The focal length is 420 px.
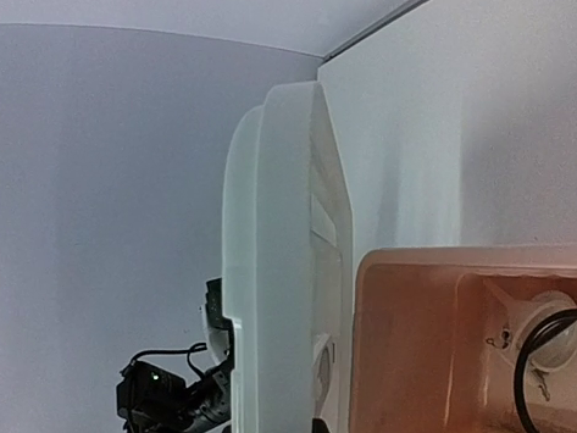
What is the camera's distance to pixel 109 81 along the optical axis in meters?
0.698

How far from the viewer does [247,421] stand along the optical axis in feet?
0.226

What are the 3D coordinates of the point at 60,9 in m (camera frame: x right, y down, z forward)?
(-0.392, -0.365, 0.594)

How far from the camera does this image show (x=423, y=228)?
49.1 cm

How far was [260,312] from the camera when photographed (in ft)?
0.230

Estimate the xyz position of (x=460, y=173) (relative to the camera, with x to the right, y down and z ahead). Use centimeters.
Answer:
(18.9, -4.7, 43.3)

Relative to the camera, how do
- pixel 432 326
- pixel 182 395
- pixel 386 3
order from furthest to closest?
pixel 386 3 > pixel 182 395 > pixel 432 326

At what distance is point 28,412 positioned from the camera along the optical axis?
25.82 inches

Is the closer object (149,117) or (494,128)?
(494,128)

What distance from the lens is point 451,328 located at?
1.192ft

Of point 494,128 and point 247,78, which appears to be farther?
point 247,78

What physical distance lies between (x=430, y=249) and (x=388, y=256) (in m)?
0.050

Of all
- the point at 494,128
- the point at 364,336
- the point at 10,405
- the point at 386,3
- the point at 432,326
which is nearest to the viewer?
the point at 364,336

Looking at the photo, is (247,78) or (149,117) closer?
(149,117)

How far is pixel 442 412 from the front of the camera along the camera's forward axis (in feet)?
1.172

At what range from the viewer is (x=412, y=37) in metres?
0.516

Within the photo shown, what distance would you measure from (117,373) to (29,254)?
281 millimetres

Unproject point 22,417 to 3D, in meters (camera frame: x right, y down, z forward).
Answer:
(-0.528, 0.399, 0.651)

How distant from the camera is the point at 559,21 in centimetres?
29.8

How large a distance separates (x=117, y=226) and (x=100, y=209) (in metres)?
0.044

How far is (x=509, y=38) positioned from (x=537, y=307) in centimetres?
26.2

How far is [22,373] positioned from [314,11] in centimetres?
83.7

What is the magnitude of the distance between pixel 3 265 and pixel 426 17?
797 mm
